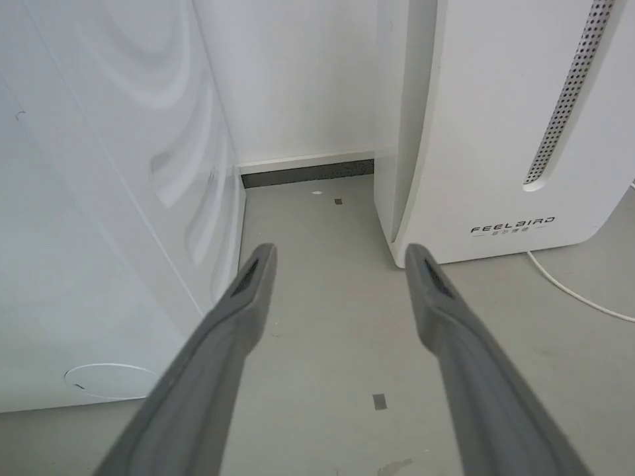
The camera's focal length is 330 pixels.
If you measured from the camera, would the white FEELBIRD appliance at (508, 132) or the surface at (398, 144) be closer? the white FEELBIRD appliance at (508, 132)
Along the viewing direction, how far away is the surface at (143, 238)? 30.0 cm
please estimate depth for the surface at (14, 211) 22.2 cm
